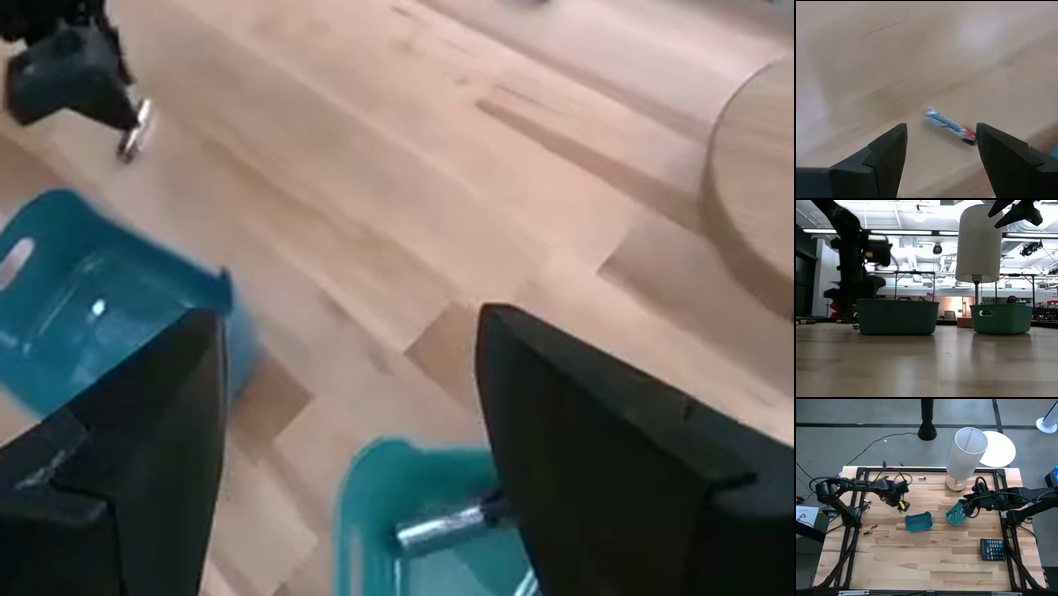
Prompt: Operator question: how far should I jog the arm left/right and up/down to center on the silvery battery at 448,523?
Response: Right: 5.5 cm and down: 18.5 cm

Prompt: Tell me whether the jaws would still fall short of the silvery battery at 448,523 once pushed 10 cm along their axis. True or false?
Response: True

